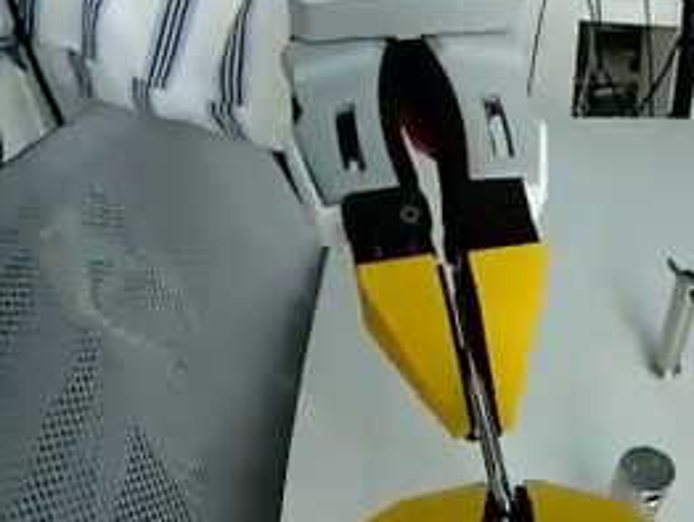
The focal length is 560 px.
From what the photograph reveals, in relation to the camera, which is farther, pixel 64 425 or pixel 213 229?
pixel 213 229

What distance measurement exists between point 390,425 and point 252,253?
14.9 cm

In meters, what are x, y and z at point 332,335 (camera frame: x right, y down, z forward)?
(-0.009, 0.043, 0.330)

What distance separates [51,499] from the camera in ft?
0.602

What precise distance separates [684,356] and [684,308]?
5.5 cm

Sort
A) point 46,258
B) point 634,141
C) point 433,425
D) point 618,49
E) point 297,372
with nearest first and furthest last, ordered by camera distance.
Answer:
point 46,258, point 433,425, point 297,372, point 634,141, point 618,49

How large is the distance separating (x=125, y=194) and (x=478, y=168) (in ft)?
0.681

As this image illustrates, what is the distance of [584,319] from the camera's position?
0.310m

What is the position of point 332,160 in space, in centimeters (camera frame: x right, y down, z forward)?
(-0.4, -2.8, 15.6)

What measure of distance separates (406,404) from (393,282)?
0.157 meters

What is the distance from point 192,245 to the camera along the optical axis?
1.046 feet

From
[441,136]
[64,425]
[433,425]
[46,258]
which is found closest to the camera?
[441,136]

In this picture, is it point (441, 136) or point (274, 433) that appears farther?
point (274, 433)

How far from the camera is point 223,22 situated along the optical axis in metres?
0.248

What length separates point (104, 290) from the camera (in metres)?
0.257

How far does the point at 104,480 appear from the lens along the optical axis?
0.211m

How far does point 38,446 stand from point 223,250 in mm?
175

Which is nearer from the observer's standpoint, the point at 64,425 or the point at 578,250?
the point at 64,425

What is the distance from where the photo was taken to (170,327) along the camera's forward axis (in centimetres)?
28.7

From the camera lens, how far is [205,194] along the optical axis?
0.339 m

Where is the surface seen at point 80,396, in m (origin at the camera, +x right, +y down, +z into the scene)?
(-0.119, 0.058, 0.221)

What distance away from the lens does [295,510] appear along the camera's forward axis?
0.765 feet

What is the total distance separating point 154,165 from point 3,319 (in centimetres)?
13.7
